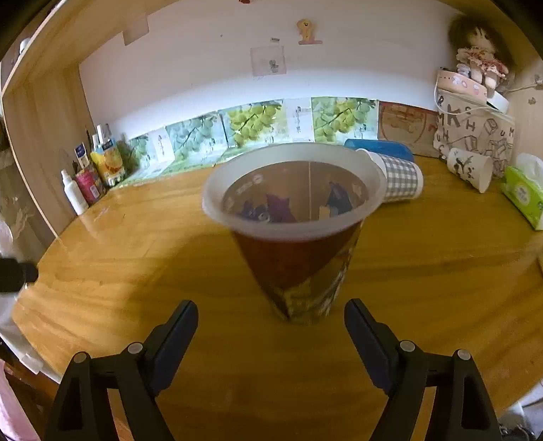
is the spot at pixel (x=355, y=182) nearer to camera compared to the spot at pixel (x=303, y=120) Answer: Yep.
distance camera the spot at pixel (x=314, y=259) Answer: 9.1 centimetres.
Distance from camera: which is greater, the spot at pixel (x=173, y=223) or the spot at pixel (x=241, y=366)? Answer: The spot at pixel (x=173, y=223).
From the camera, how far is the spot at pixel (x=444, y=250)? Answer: 18.4 centimetres.
